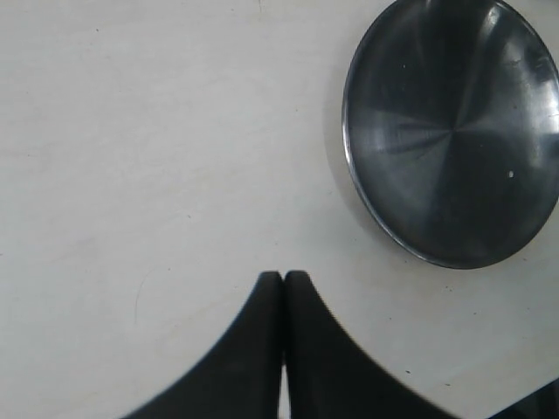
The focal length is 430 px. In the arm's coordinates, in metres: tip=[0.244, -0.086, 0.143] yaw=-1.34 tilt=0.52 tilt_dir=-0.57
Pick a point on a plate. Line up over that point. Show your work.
Plate: at (454, 132)
Going straight down, the gripper lands at: (188, 243)
Error right in the picture ≈ 0.195 m
Error up in the picture ≈ 0.073 m
Picture right, in the arm's axes = (cos(yaw), sin(yaw)) = (cos(-1.34), sin(-1.34)) = (0.229, -0.973)
Picture up, in the arm's axes = (-sin(yaw), cos(yaw)) = (0.973, 0.229)
Move = error right * picture right + error up * picture up = 0.195 * (0.229, -0.973) + 0.073 * (0.973, 0.229) = (0.116, -0.173) m
Target = tip + move = (0.244, -0.086) + (0.116, -0.173) = (0.360, -0.259) m
Distance to move = sqrt(0.116^2 + (-0.173)^2) = 0.208 m
Lined up before moving (within 0.02 m)? 0.208 >= 0.02, so no
